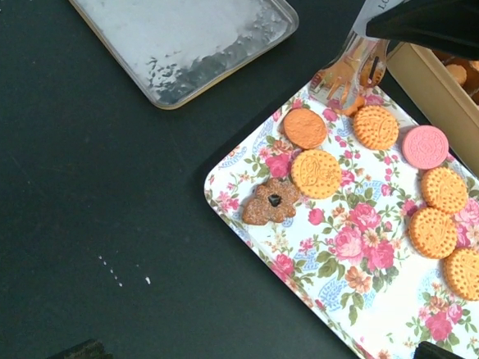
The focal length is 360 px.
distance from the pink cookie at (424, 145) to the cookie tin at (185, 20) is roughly 273 millimetres
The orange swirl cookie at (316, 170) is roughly 49 millimetres across.
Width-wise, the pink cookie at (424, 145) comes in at 46 millimetres.
